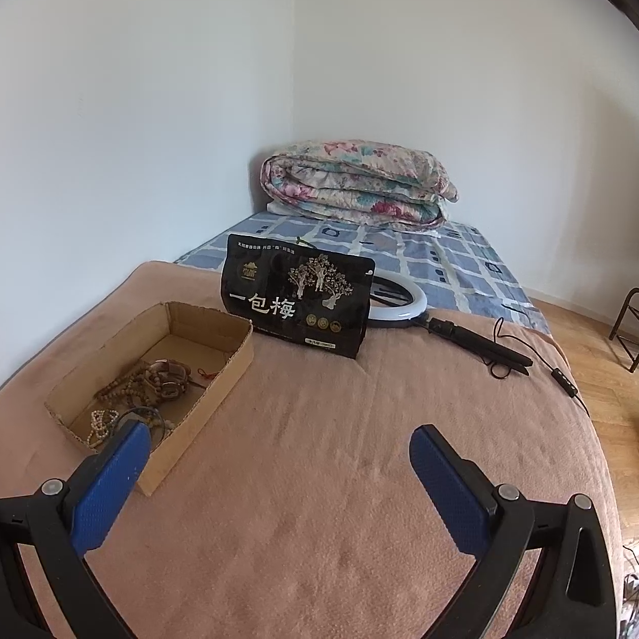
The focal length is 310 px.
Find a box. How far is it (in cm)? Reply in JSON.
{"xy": [213, 341], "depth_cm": 47.0}
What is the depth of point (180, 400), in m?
0.382
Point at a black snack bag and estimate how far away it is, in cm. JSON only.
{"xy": [304, 295], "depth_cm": 46.3}
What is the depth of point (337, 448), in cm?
33.2
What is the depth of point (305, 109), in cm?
131.3
